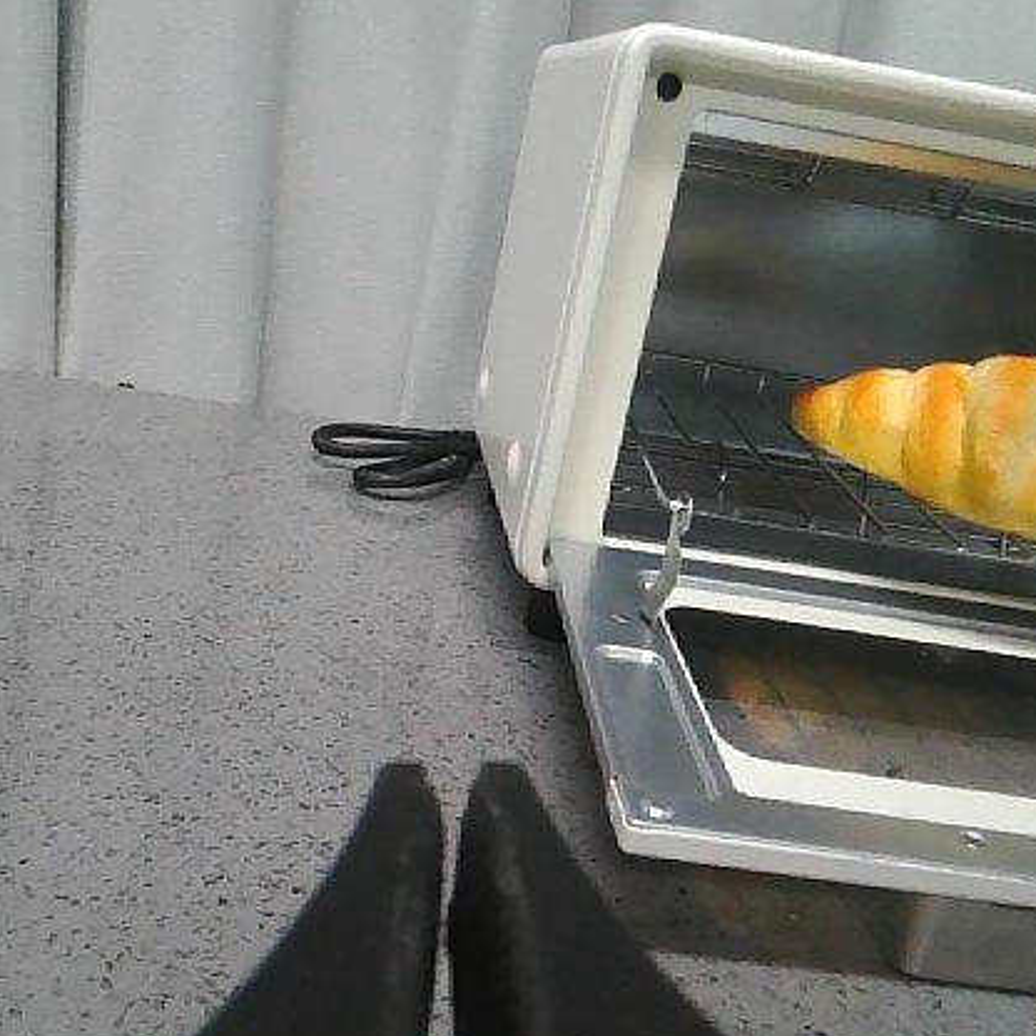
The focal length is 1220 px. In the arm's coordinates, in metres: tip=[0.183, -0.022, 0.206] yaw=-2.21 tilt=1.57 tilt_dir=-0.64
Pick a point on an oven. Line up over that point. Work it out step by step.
Oven: at (569, 302)
Going straight down, the gripper lands: below the picture
Offset right in the picture ~ 0.040 m
Offset up in the picture ~ 0.286 m
Picture right, in the arm's axes = (cos(yaw), sin(yaw)) = (cos(-2.21), sin(-2.21)) = (-0.597, -0.803)
Picture up, in the arm's axes = (-sin(yaw), cos(yaw)) = (0.803, -0.597)
Move = offset right * picture right + offset up * picture up = 0.040 * (-0.597, -0.803) + 0.286 * (0.803, -0.597) = (0.206, -0.203) m
New position = tip + move = (0.183, -0.022) + (0.206, -0.203) = (0.389, -0.225) m
Distance to move = sqrt(0.206**2 + (-0.203)**2) = 0.289 m
Lined up to begin with (within 0.02 m)? 0.289 >= 0.02, so no
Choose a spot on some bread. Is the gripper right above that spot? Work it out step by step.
Bread: at (1029, 456)
Going straight down, the gripper lands: below the picture
Offset right in the picture ~ 0.183 m
Offset up in the picture ~ 0.257 m
Picture right, in the arm's axes = (cos(yaw), sin(yaw)) = (cos(-2.21), sin(-2.21)) = (-0.597, -0.803)
Picture up, in the arm's axes = (-sin(yaw), cos(yaw)) = (0.803, -0.597)
Move = offset right * picture right + offset up * picture up = 0.183 * (-0.597, -0.803) + 0.257 * (0.803, -0.597) = (0.097, -0.300) m
New position = tip + move = (0.183, -0.022) + (0.097, -0.300) = (0.280, -0.322) m
Distance to move = sqrt(0.097**2 + (-0.300)**2) = 0.315 m
Lined up (within 0.02 m)? 0.315 >= 0.02, so no
